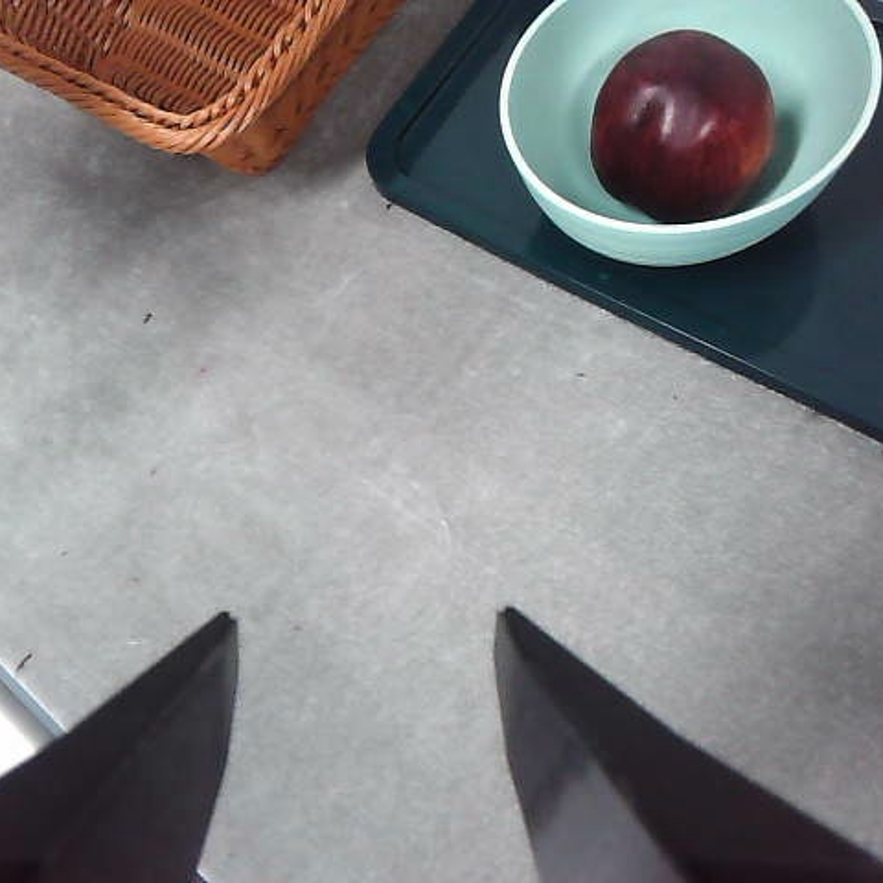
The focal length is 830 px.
Prompt: Not the length, the width: how wide is the plum?
Options: 3.5 centimeters | 11.1 centimeters | 6.3 centimeters | 19.6 centimeters
Response: 6.3 centimeters

